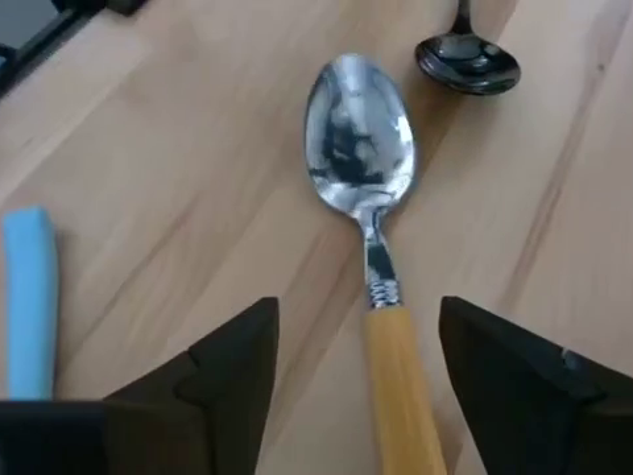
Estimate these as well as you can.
### Suppose a robot labels objects in order along a horizontal pass, and the black-bowled spoon located at 463,60 gets a later label than the silver spoon located at 360,140. Did it start at the right or left?
Left

### To swap the places of the silver spoon located at 360,140 and the black-bowled spoon located at 463,60, which way in the image must the black-bowled spoon located at 463,60 move, right or left?
Left

